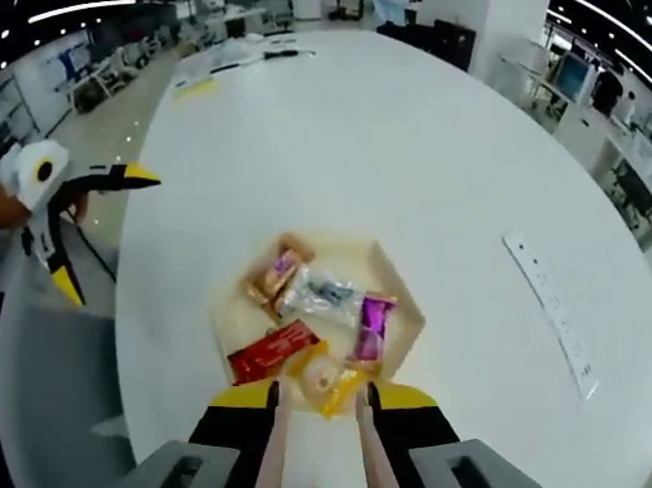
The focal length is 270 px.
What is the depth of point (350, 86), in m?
0.617
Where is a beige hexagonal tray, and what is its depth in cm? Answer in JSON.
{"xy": [356, 259], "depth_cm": 32.2}
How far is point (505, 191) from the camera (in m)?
0.405
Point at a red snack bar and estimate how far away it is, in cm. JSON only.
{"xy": [258, 360], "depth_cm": 22.7}
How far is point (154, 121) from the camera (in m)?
0.578
